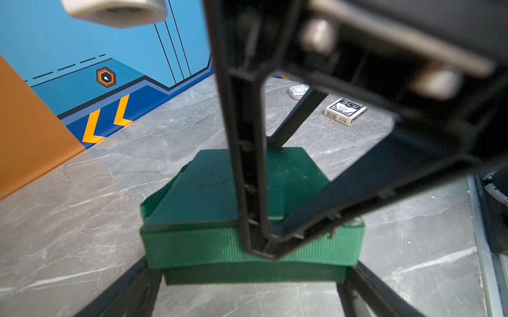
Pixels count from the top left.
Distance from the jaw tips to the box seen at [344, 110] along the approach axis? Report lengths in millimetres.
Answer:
~359 millimetres
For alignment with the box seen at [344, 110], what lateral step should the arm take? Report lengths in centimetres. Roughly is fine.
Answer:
23 centimetres to the right
